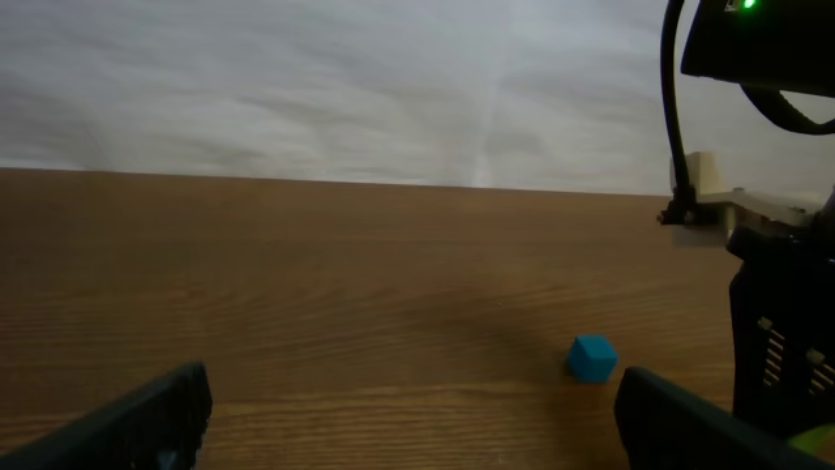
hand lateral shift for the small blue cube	right 135 mm
